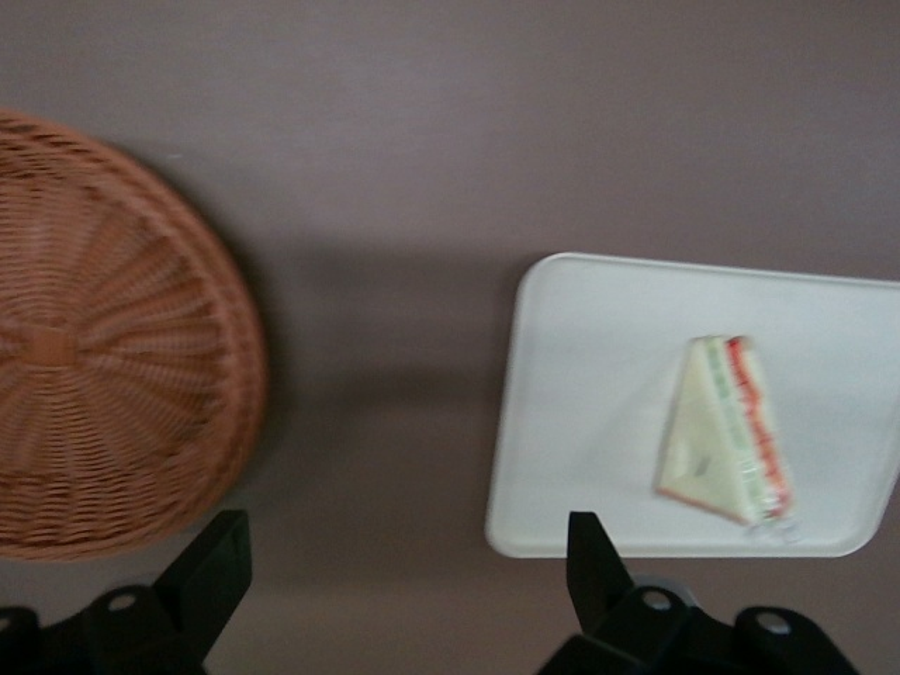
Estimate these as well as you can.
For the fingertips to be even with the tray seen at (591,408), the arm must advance 28 centimeters.
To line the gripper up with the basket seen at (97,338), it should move 23 centimeters left and 2 centimeters up.
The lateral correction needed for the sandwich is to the right.
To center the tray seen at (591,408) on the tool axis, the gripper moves 13 centimeters right and 5 centimeters down.
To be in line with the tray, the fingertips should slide 13 centimeters right.
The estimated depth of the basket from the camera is 37 centimeters.
